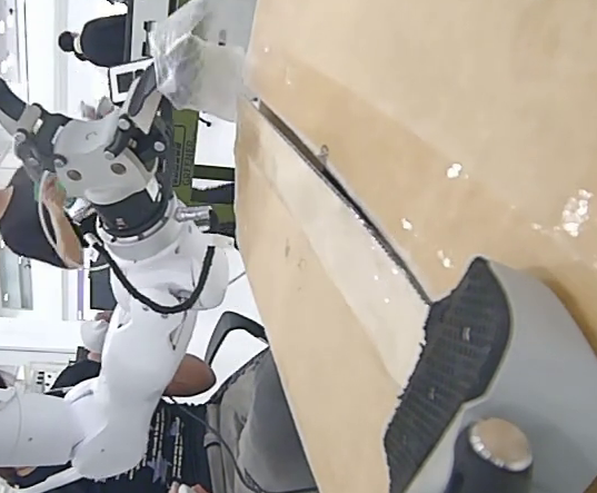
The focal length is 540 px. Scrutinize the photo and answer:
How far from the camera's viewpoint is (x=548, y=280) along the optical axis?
0.101 metres

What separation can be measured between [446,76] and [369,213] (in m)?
0.049

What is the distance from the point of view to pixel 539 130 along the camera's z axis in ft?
0.339

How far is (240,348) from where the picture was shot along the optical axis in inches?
44.62

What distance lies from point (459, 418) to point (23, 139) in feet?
1.202

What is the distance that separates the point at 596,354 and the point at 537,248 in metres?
0.022

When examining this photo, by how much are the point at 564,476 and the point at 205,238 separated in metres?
0.405

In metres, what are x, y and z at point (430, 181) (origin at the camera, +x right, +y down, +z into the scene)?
(0.031, -0.016, 0.138)

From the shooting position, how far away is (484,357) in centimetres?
8.7

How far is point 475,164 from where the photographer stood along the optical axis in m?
0.122

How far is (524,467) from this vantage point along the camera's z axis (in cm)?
7.5

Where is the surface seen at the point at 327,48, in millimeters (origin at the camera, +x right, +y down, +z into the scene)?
(9, -75, 207)

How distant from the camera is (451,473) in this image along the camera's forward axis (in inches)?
2.99

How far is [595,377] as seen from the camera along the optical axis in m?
0.084

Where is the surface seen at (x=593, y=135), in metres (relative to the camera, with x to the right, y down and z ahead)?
(0.046, -0.018, 0.093)

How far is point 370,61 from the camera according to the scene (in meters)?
0.172
